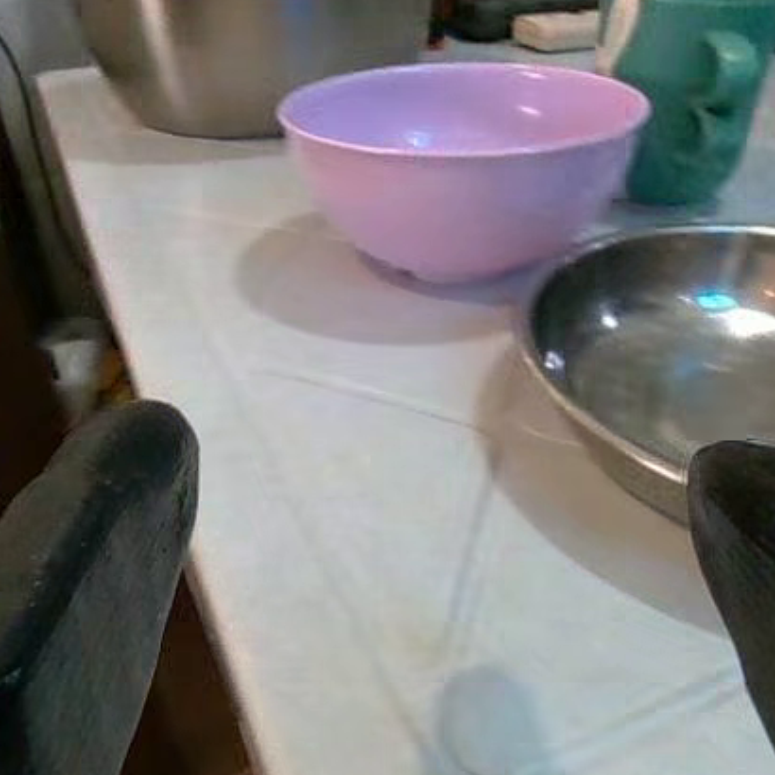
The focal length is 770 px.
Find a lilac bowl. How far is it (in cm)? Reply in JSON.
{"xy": [462, 172], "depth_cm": 24.8}
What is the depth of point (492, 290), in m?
0.30
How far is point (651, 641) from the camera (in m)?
0.17
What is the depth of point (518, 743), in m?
0.15
